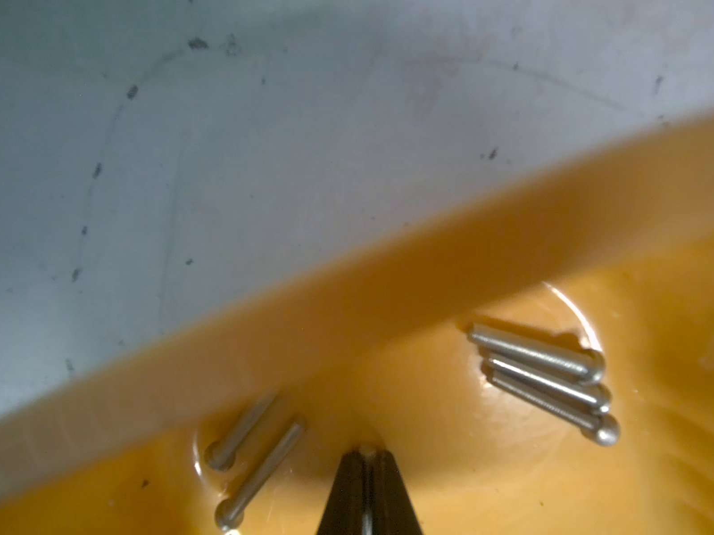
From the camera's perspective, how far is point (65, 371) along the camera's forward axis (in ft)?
0.301

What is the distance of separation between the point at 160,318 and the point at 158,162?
0.128ft

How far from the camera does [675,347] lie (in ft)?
0.245

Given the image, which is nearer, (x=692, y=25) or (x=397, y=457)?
(x=692, y=25)

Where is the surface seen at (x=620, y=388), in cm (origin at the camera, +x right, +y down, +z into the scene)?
(7.6, 3.3, 8.2)

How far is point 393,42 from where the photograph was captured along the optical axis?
0.070 m

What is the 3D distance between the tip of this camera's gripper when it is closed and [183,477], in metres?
0.061

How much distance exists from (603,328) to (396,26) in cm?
9.0

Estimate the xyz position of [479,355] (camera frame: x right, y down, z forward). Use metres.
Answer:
(0.035, 0.024, 0.084)

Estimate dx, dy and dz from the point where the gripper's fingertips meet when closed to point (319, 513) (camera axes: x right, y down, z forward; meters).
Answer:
(-0.015, 0.019, 0.002)

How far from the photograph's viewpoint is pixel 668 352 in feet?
0.248

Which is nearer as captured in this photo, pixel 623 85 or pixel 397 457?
pixel 623 85

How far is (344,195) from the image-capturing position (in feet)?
0.250

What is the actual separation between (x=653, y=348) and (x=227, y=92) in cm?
12.6

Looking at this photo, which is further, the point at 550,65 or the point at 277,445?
the point at 277,445

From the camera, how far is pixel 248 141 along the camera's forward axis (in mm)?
76

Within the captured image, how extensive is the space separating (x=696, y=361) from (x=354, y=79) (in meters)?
0.107

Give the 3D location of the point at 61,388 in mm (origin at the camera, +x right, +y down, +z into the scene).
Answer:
(-90, 35, 93)

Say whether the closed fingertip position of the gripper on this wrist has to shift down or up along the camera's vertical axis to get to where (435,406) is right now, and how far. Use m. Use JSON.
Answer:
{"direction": "up", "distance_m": 0.017}

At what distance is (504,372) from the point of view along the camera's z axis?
0.270 ft

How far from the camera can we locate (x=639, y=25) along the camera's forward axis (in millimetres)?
64

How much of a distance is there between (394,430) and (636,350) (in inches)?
2.82

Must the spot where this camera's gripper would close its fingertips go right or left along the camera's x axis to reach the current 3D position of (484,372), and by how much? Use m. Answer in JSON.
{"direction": "right", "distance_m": 0.034}

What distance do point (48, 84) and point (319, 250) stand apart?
0.244 feet

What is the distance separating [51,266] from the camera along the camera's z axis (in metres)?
0.086
